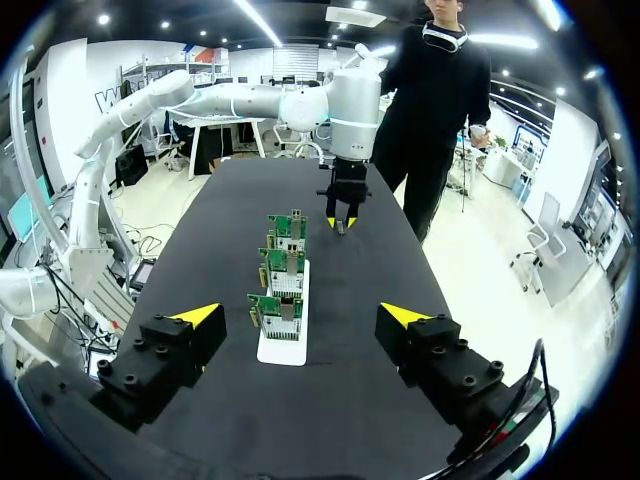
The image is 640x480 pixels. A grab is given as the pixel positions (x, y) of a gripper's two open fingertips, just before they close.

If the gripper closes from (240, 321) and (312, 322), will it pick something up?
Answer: No

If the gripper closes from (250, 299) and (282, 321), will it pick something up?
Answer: No

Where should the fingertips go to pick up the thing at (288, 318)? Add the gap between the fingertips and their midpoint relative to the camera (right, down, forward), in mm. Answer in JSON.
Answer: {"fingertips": [[242, 309], [311, 310]], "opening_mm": 84, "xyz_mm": [-39, 92, 240]}

